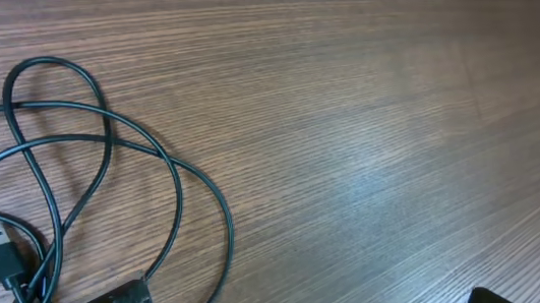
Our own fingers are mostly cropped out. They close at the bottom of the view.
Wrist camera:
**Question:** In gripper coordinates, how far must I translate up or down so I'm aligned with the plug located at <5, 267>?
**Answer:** down 3.4 centimeters

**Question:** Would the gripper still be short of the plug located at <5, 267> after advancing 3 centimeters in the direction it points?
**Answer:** yes

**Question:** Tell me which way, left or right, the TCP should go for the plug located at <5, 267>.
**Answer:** left

